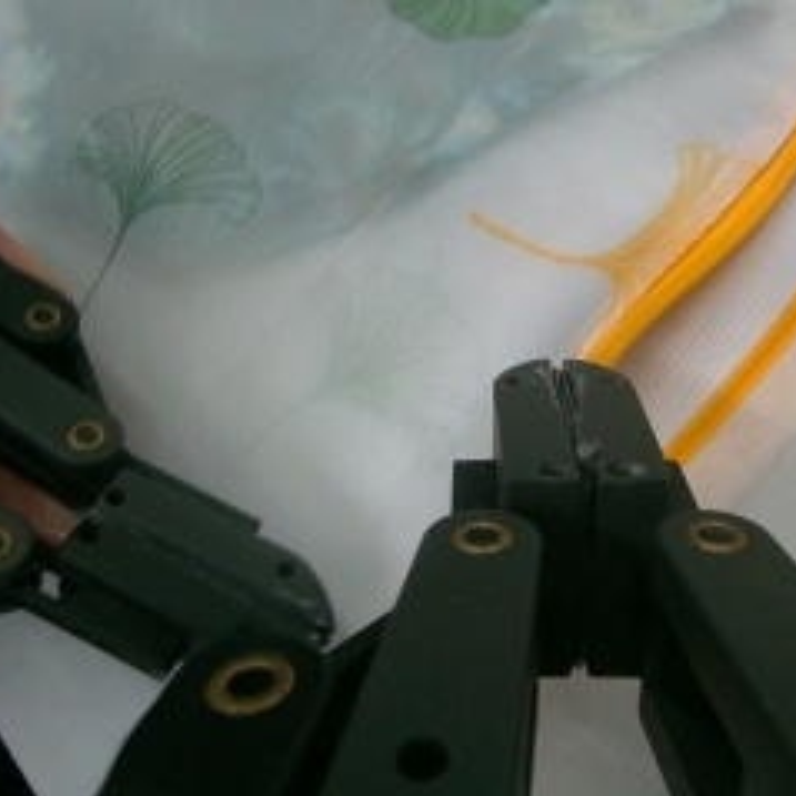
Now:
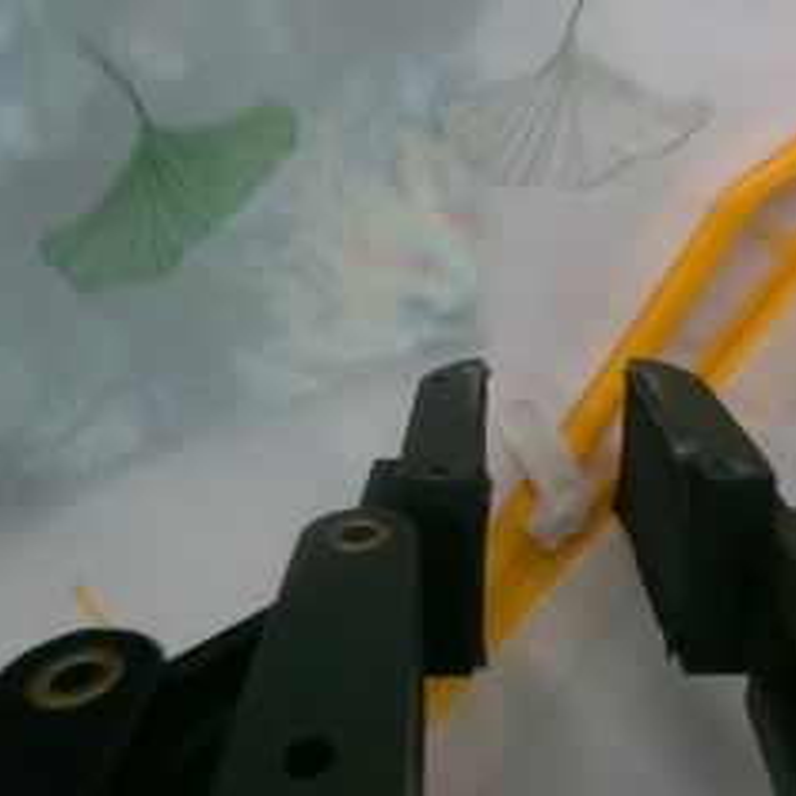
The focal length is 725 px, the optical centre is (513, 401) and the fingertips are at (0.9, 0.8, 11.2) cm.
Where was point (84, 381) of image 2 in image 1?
[435, 102]
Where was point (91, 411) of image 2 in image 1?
[449, 117]
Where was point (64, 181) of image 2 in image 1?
out of view
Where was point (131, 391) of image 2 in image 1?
[479, 98]
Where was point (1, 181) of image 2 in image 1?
out of view
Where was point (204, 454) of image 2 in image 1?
[557, 124]
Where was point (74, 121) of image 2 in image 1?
out of view
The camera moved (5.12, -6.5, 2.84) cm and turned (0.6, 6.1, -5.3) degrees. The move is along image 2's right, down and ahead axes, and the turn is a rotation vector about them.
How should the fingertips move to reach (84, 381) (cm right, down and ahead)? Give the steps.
In image 1: (435, 102)
Lens distortion: small
Corrected for the turn = (435, 102) rotated by (-0.6, -6.1, 5.3) degrees = (385, 97)
Parallax in x = 385 − 84 = 301 px
Pixels from centre = 385 − 513 = -128 px
Depth = (focal length × move right − pixels from centre × move ahead) ÷ parallax = (725 × 5.12 − (-128) × 2.84) ÷ 301 = (3712 − (-363.52)) ÷ 301 = 4075.52 ÷ 301 = 13.5 cm
Right of the camera = (x − centre x) × depth ÷ focal length = (84 − 513) × 13.5 ÷ 725 = -8.0 cm
Down from the camera = (y − centre y) × depth ÷ focal length = (381 − 401) × 13.5 ÷ 725 = -0.4 cm
From the fingertips = (right, down, depth) − fingertips = (-8.0, -0.4, 13.5) − (0.9, 0.8, 11.2) = (-8.9, -1.2, 2.3) cm
Between the fingers? no
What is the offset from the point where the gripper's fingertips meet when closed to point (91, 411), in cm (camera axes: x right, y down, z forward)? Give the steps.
In image 1: (449, 117)
Lens distortion: small
Corrected for the turn = (449, 117) rotated by (-0.6, -6.1, 5.3) degrees = (397, 114)
Parallax in x = 397 − 91 = 306 px
Pixels from centre = 397 − 513 = -116 px
Depth = (focal length × move right − pixels from centre × move ahead) ÷ parallax = (725 × 5.12 − (-116) × 2.84) ÷ 306 = (3712 − (-329.44)) ÷ 306 = 4041.44 ÷ 306 = 13.2 cm
Right of the camera = (x − centre x) × depth ÷ focal length = (91 − 513) × 13.2 ÷ 725 = -7.7 cm
Down from the camera = (y − centre y) × depth ÷ focal length = (411 − 401) × 13.2 ÷ 725 = 0.2 cm
From the fingertips = (right, down, depth) − fingertips = (-7.7, 0.2, 13.2) − (0.9, 0.8, 11.2) = (-8.6, -0.6, 2.0) cm
Between the fingers? no
